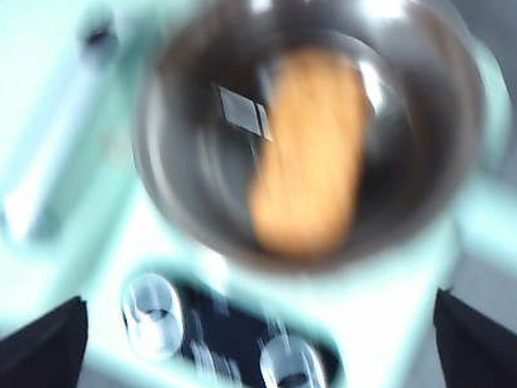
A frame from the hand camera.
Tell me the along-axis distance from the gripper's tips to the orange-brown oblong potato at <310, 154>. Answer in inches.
5.4 inches
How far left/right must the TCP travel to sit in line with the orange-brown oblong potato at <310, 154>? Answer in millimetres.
Right 22 millimetres
